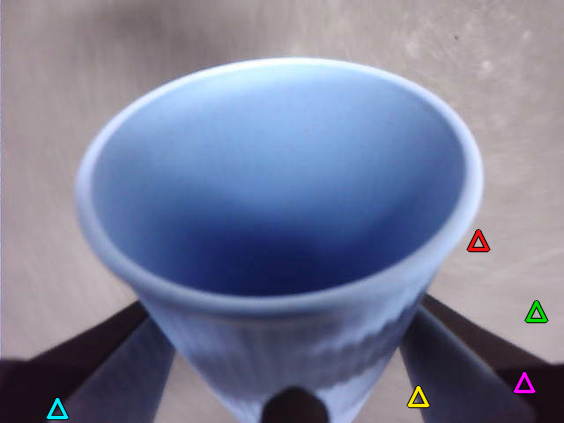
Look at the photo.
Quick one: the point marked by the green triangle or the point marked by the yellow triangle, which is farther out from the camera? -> The point marked by the green triangle
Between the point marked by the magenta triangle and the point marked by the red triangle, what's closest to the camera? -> The point marked by the magenta triangle
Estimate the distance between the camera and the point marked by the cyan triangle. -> Approx. 67 millimetres
